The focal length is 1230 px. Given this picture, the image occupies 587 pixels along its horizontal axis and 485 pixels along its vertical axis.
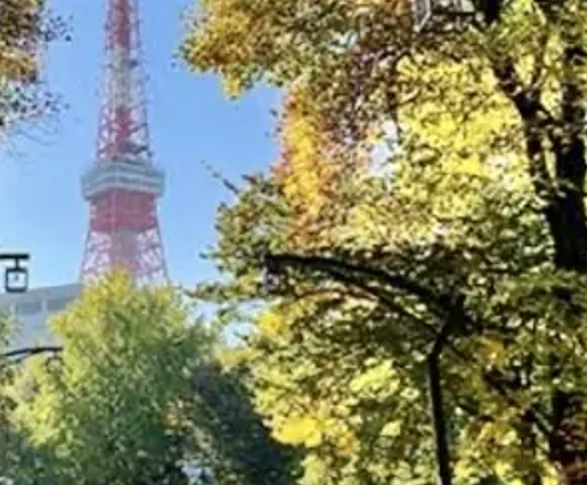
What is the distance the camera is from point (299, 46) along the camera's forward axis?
15.4 meters

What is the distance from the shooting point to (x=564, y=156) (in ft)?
52.6

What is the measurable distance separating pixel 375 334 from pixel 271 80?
3589 millimetres

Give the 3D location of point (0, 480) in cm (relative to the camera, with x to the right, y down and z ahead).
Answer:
(-1633, 1328, 6878)

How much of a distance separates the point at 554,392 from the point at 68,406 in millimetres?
41999

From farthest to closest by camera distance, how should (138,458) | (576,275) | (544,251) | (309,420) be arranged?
(138,458) → (309,420) → (544,251) → (576,275)

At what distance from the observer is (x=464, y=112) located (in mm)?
15126

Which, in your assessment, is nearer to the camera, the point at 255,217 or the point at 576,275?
the point at 576,275

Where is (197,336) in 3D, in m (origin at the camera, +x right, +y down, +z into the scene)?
(-4.36, 4.28, 56.33)

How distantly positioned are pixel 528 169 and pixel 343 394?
4.76m

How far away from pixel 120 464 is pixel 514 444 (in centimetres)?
3950

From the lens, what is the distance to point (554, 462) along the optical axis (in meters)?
15.2

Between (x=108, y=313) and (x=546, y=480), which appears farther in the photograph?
(x=108, y=313)

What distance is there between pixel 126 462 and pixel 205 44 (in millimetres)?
39376

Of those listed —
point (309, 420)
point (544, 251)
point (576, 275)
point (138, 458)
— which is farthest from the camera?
point (138, 458)

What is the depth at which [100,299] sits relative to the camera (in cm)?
5611

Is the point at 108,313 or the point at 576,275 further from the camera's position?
the point at 108,313

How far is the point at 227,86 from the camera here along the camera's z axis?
16.4 metres

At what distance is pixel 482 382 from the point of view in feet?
49.4

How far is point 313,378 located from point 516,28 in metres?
6.09

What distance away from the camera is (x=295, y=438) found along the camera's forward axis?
66.9 ft

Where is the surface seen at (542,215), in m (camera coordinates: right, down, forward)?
(3.23, -0.37, 16.53)

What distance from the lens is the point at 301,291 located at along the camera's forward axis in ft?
54.9
